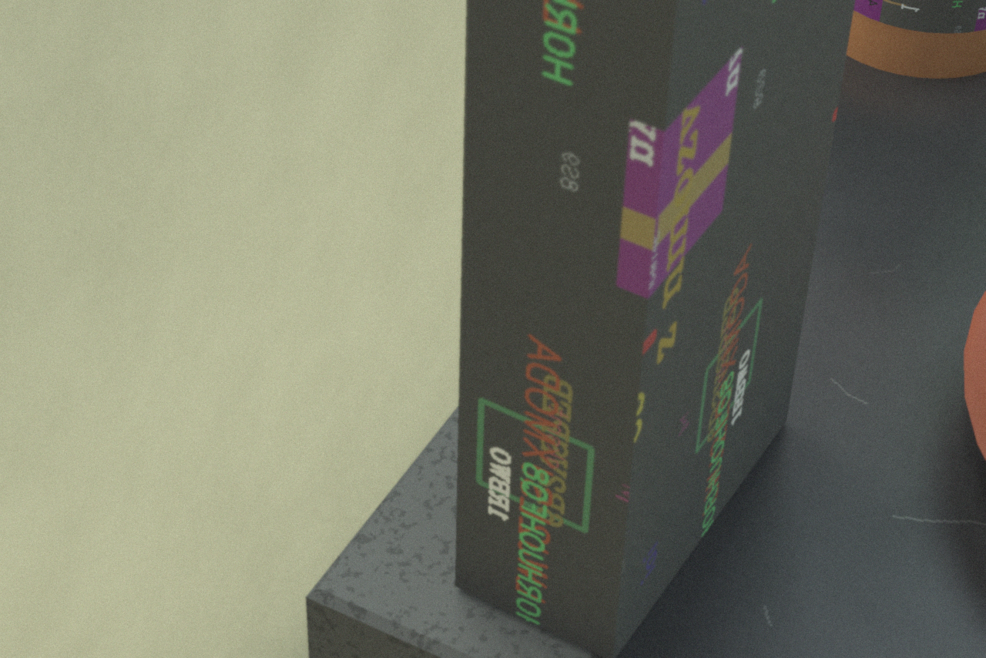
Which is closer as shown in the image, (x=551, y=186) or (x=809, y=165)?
(x=551, y=186)

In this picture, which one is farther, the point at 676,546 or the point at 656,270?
the point at 676,546

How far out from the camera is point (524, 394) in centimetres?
41.1

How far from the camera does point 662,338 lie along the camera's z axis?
0.394m

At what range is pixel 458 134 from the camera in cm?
115.5

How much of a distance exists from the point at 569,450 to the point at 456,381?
34.21 inches

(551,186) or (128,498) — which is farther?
(128,498)

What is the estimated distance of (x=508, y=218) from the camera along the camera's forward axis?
1.263 ft

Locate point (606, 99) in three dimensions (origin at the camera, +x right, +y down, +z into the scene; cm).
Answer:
(1.9, -3.8, 35.6)

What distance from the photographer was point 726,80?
371 millimetres

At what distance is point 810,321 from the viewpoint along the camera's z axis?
0.525m

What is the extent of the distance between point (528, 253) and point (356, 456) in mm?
803

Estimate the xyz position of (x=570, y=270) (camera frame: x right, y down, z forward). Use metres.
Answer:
(0.014, -0.010, 0.384)

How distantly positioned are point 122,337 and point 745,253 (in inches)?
20.78

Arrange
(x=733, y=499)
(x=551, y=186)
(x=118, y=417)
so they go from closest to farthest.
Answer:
(x=551, y=186) < (x=733, y=499) < (x=118, y=417)

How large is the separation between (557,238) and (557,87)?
32mm

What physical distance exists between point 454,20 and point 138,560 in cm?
31.7

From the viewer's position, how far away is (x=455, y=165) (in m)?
1.166

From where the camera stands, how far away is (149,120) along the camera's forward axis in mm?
866

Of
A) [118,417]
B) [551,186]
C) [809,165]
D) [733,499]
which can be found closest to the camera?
[551,186]

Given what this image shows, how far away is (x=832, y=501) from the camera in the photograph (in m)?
0.481

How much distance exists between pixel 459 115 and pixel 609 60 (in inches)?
31.53

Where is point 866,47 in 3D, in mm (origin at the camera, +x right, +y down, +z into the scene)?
(103, -78, 600)
